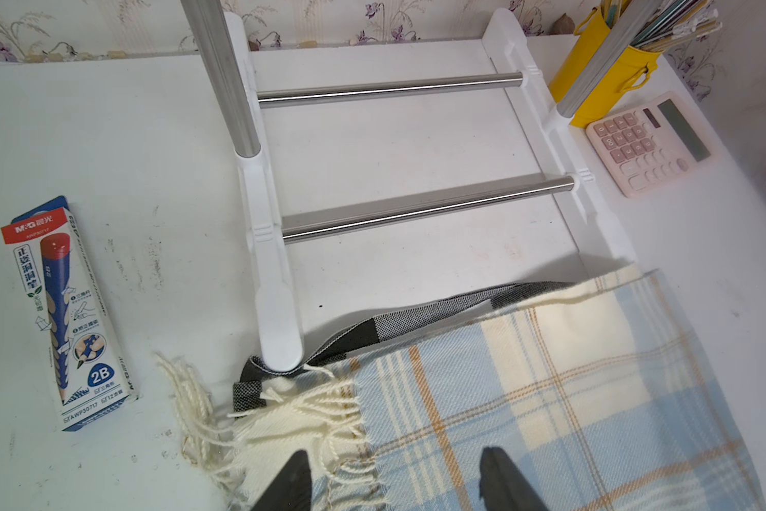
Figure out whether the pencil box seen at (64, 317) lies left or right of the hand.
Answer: Hmm, left.
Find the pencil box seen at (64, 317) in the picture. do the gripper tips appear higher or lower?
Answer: The gripper tips are lower in the picture.
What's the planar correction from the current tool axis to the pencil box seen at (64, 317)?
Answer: The gripper should go 0.279 metres left and 0.074 metres down.
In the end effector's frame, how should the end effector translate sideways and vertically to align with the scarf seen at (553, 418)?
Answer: To line the gripper up with the scarf seen at (553, 418) in its own frame, it should move 0.142 metres right and 0.173 metres down.
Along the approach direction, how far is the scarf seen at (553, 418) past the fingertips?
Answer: Roughly 0.165 metres ahead of the tips.
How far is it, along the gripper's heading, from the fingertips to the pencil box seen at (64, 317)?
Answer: It's 0.175 metres.
